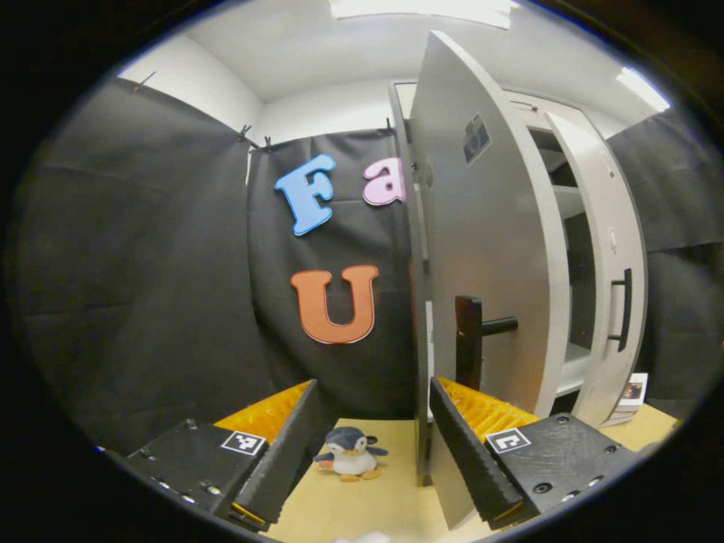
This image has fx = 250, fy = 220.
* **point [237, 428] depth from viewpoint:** 7cm
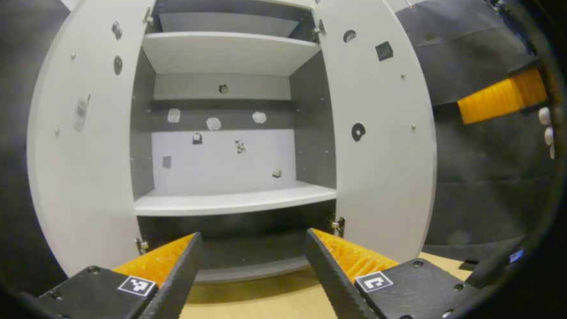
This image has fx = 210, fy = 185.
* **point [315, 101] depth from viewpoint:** 56cm
